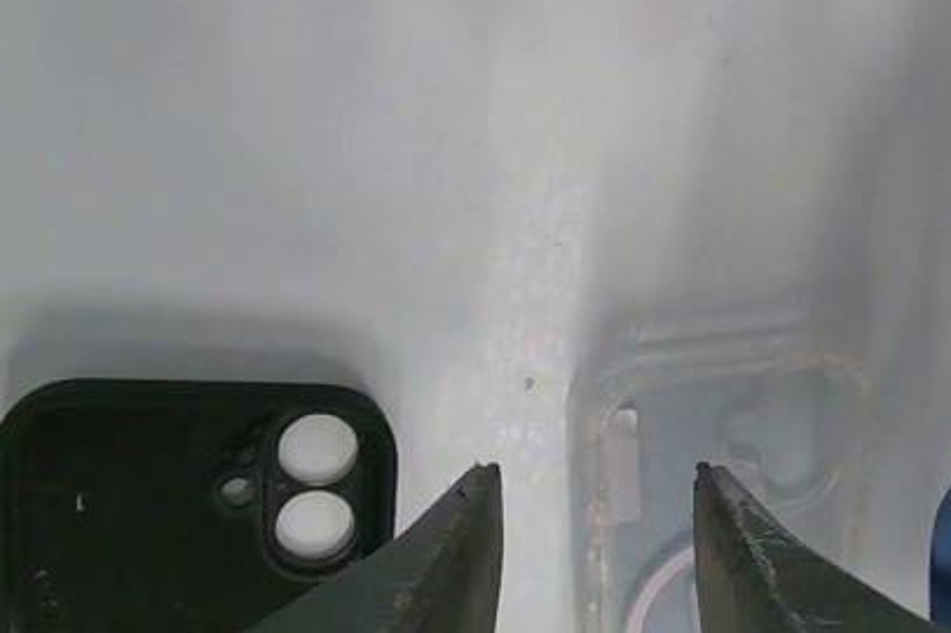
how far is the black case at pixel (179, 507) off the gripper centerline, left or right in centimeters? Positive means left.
8
